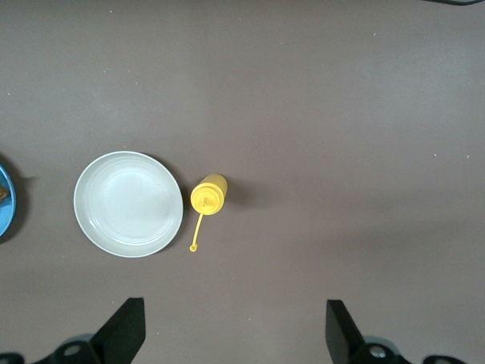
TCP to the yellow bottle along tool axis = 28 cm
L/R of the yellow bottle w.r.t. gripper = Left
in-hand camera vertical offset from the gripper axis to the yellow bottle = 3 cm up
